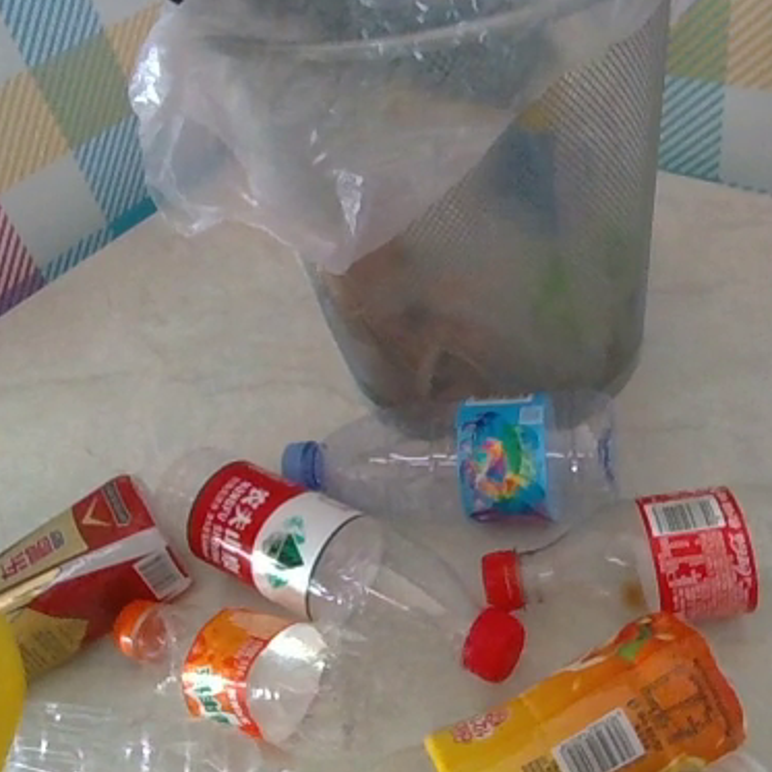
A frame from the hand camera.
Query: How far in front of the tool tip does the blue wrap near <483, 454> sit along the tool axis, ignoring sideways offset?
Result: About 29.3 centimeters along the axis.
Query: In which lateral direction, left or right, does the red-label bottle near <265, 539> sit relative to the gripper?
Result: left
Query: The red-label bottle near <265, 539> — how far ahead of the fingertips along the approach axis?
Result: Approximately 26.7 centimeters.
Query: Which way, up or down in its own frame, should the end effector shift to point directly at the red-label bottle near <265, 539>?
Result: Go down.
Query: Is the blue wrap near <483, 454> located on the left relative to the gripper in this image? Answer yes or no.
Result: No.
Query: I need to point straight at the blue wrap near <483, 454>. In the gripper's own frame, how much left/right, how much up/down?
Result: The gripper should go 3.5 centimeters right and 17.0 centimeters down.
